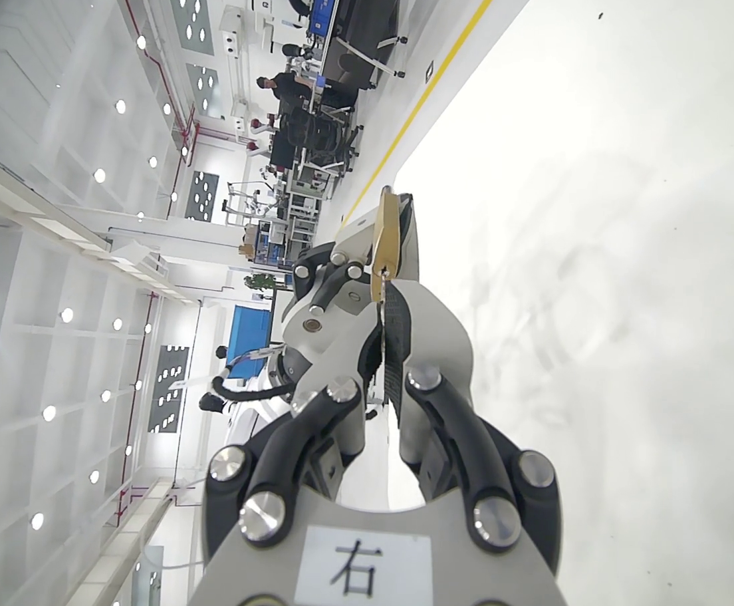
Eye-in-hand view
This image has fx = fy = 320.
So how far is point (531, 511) from point (163, 489)?
Options: 735 cm | 346 cm
735 cm
Of point (531, 511) and point (163, 489), which one is farther from the camera?
Options: point (163, 489) | point (531, 511)
point (163, 489)
How distant is point (108, 277) from point (91, 400)?
Options: 418 cm | 198 cm
198 cm
How far off is point (500, 296) from point (574, 206)?
Options: 20 cm | 5 cm | 10 cm
10 cm
Depth reading at point (108, 277)?
Options: 518 cm | 778 cm
518 cm
what depth is point (500, 296) at
Options: 30 cm | 66 cm
30 cm
Range to point (91, 400)?
Options: 494 cm | 112 cm | 53 cm | 235 cm
494 cm
Which has the larger distance to the camera, point (353, 18) or point (574, 206)?
Options: point (574, 206) | point (353, 18)
point (353, 18)
